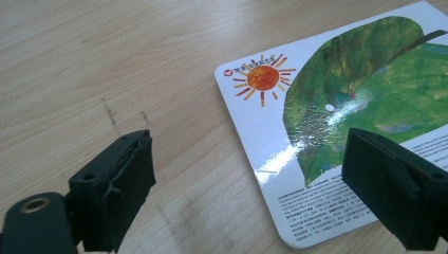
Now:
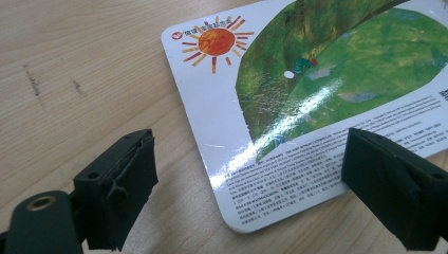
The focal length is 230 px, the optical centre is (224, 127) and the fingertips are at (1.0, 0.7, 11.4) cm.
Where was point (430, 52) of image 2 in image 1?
out of view
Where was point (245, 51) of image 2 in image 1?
[289, 86]
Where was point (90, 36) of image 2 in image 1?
[152, 72]
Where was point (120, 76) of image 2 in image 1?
[180, 108]
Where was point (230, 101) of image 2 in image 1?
[279, 131]
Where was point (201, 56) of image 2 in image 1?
[250, 91]
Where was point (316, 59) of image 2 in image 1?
[354, 93]
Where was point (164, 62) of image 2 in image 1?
[216, 95]
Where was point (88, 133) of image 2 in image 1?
[157, 158]
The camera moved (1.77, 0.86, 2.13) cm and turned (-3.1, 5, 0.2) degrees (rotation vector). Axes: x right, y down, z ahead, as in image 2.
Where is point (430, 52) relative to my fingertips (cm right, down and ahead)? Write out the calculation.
Same point in image 1: out of view, so can't triangulate
Depth ≈ 12.9 cm
Right of the camera = (x − centre x) × depth ÷ focal length = (430 − 224) × 12.9 ÷ 230 = 11.6 cm
Down from the camera = (y − centre y) × depth ÷ focal length = (52 − 127) × 12.9 ÷ 230 = -4.2 cm
Offset = (right, down, depth) − fingertips = (11.6, -4.2, 12.9) − (1.0, 0.7, 11.4) = (10.6, -4.9, 1.5) cm
Between the fingers? no
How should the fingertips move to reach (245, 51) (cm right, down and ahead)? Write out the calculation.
Same point in image 1: (289, 86)
Lens distortion: small
Without the rotation = (289, 86) rotated by (3.1, -5, -0.2) degrees = (268, 74)
Parallax in x = 268 − 245 = 23 px
Pixels from centre = 268 − 224 = 44 px
Depth = (focal length × move right − pixels from centre × move ahead) ÷ parallax = (230 × 1.77 − 44 × 2.13) ÷ 23 = (407.1 − 93.72) ÷ 23 = 313.38 ÷ 23 = 13.6 cm
Right of the camera = (x − centre x) × depth ÷ focal length = (245 − 224) × 13.6 ÷ 230 = 1.2 cm
Down from the camera = (y − centre y) × depth ÷ focal length = (51 − 127) × 13.6 ÷ 230 = -4.5 cm
Offset = (right, down, depth) − fingertips = (1.2, -4.5, 13.6) − (1.0, 0.7, 11.4) = (0.2, -5.2, 2.2) cm
Between the fingers? no
